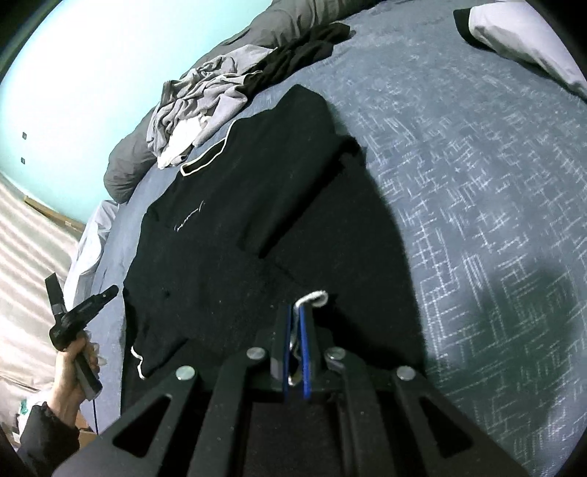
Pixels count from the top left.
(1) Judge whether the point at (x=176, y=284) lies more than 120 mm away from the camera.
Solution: Yes
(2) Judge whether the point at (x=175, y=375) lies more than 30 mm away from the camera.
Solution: Yes
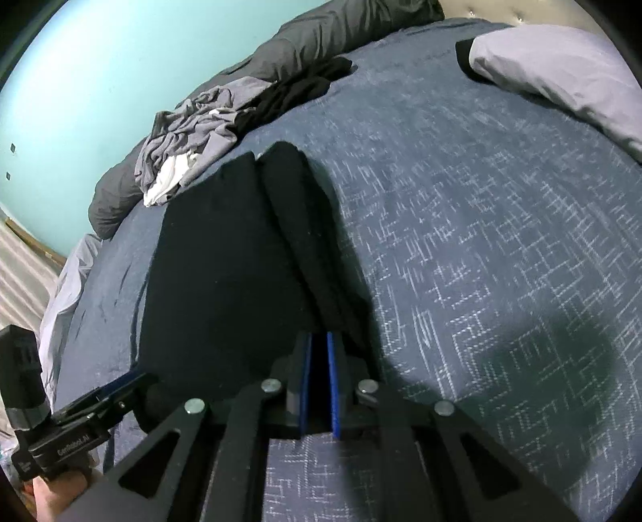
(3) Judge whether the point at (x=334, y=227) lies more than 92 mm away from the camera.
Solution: Yes
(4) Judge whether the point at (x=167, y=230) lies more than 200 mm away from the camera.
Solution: Yes
